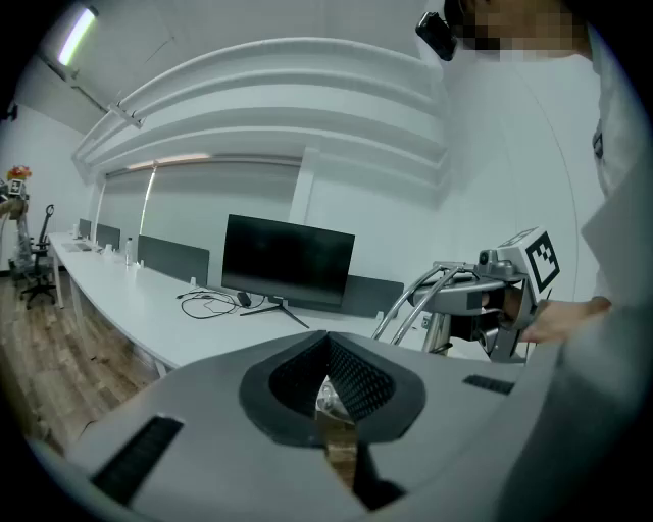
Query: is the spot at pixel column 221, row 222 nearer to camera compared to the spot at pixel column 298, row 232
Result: no
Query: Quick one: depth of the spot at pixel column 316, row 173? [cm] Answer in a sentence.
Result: The camera is separated from the spot at pixel column 316, row 173 by 90.7 cm.
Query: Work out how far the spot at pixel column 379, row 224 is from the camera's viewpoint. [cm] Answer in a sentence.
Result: The estimated depth of the spot at pixel column 379, row 224 from the camera is 94.5 cm.
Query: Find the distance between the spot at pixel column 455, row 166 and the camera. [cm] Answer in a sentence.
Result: The camera sees the spot at pixel column 455, row 166 at a depth of 76.1 cm.
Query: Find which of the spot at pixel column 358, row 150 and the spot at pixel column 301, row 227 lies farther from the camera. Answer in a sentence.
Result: Of the spot at pixel column 358, row 150 and the spot at pixel column 301, row 227, the one with the larger depth is the spot at pixel column 358, row 150.
